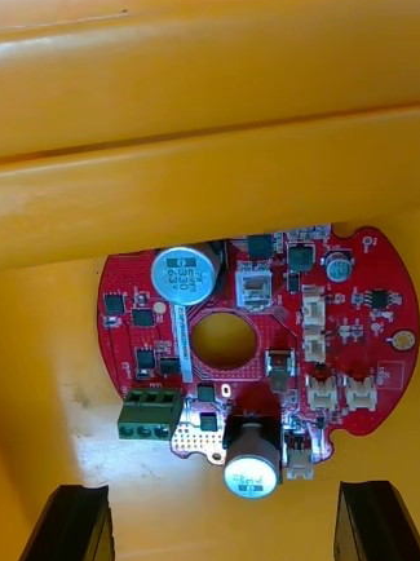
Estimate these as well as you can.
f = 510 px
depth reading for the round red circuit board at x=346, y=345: 0.141 m.
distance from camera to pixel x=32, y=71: 0.065 m.
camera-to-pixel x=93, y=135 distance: 0.069 m.
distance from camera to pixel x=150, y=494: 0.180 m.
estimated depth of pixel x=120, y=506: 0.181 m.
